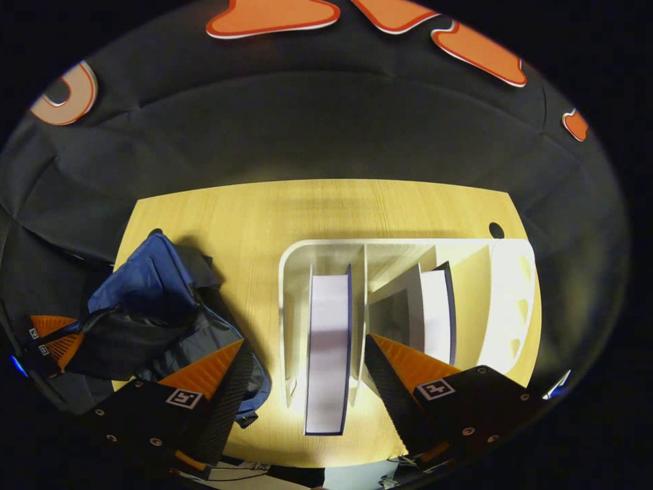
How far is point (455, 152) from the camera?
333mm

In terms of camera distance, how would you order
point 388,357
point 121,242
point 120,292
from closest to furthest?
point 388,357, point 120,292, point 121,242

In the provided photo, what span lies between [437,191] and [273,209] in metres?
0.38

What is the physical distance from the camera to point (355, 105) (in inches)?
9.60

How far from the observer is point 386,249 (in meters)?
0.24

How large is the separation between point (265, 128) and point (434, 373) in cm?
37.4

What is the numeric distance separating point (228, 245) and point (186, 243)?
110 millimetres

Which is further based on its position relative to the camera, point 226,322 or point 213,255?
point 213,255

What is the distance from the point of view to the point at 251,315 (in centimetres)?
37.2

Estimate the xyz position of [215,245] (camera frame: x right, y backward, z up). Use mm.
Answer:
(-235, -423, 0)

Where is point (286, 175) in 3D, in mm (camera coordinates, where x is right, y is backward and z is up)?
(-82, -439, 169)

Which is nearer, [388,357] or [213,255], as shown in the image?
[388,357]

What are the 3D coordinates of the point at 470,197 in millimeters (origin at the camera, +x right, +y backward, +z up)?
(377, -466, 138)

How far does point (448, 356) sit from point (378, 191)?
40.5 centimetres

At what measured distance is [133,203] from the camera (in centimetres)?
45.0

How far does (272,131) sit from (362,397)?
0.54 m

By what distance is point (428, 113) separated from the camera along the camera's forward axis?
0.24 m

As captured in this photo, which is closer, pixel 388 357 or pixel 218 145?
pixel 388 357

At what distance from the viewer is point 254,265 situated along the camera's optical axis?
1.342 feet

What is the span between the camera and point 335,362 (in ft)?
0.46

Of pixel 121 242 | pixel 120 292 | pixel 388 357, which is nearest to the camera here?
pixel 388 357

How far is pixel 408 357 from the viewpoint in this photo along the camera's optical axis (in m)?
0.11

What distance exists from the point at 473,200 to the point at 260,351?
2.054 ft
